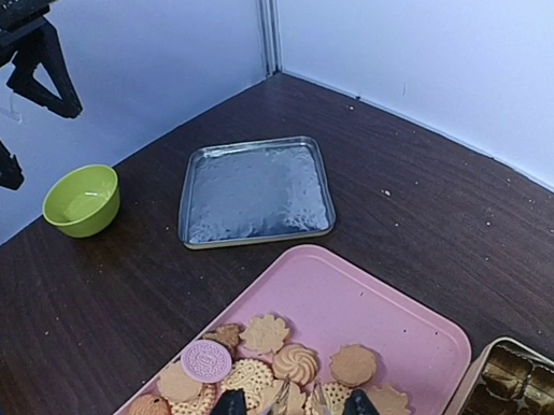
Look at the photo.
Prompt: How much distance separates the camera from the point at (240,139)? Round it.
Response: 0.57m

Prompt: I need to know which of the point at (172,65) and the point at (74,75) is farther from the camera.
Response: The point at (172,65)

Prompt: Depth-wise, which is further back, the point at (359,124) or the point at (1,58)?
Response: The point at (359,124)

Prompt: What distance is there between the point at (259,247) and the point at (240,139)? Round it.
Response: 0.22m

Prompt: Any idea how far the point at (1,58) is from the point at (172,65)? Round it.
Response: 0.44m

Prompt: How long would a straight line from the point at (74,75) to the point at (469,391) be? Round it.
Response: 0.63m

Prompt: distance camera the point at (469,391)
Round it.
Response: 0.22m

Prompt: At what distance from the camera does the point at (259,247) appear? Round it.
Response: 0.41m

